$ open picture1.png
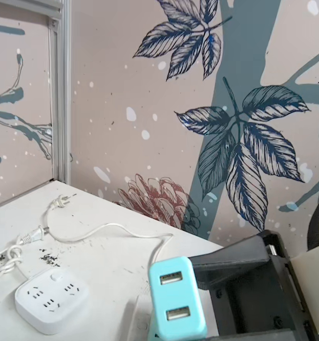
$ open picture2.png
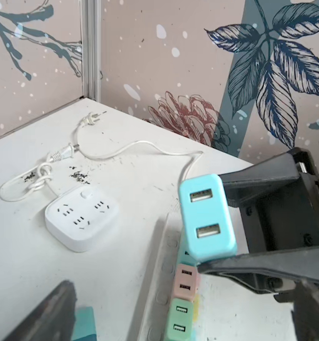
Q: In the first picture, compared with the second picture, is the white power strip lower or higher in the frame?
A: lower
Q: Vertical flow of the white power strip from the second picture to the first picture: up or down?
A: down
